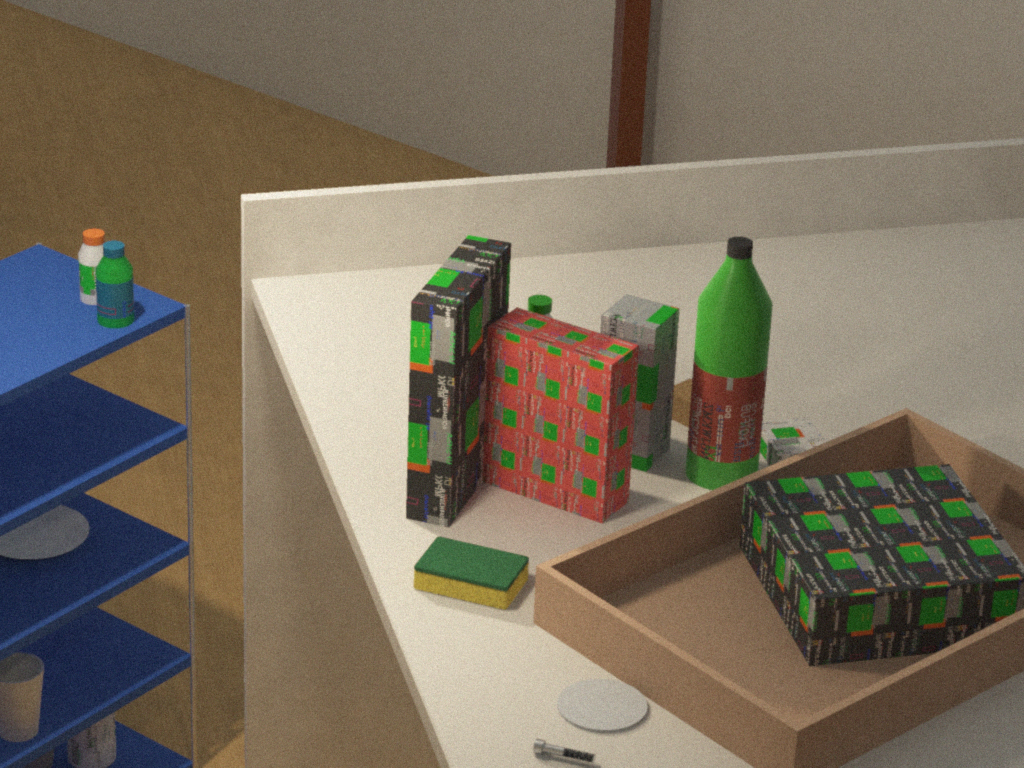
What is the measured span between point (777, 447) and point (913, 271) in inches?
24.28

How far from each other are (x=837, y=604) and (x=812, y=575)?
4.9cm

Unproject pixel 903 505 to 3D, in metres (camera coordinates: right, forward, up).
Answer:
(0.445, 3.370, -0.138)

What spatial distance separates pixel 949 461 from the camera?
140.27 inches

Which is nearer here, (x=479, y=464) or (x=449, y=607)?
(x=449, y=607)

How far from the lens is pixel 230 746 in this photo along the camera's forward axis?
4.671 m

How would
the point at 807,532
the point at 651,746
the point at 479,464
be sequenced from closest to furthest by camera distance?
1. the point at 651,746
2. the point at 807,532
3. the point at 479,464

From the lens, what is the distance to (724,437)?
3.528 meters

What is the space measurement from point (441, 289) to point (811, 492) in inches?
18.96

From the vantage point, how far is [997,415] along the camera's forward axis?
12.332 feet

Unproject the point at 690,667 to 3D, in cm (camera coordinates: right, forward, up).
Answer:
(18.6, 309.7, -29.6)

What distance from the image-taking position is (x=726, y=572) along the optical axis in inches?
133.63

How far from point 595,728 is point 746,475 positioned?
554 mm

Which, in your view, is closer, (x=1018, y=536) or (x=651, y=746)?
(x=651, y=746)

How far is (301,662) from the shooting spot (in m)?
4.337

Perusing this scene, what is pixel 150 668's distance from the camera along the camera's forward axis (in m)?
4.471

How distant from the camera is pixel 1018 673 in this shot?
3.237 meters
